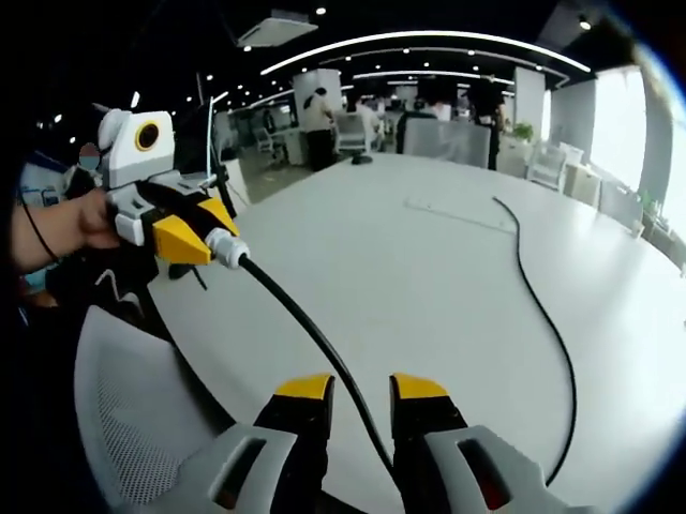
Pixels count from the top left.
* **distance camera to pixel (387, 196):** 2.1 feet.
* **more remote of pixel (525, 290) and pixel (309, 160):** Pixel (309, 160).
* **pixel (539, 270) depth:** 1.1 feet.
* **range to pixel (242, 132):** 13.8 feet.
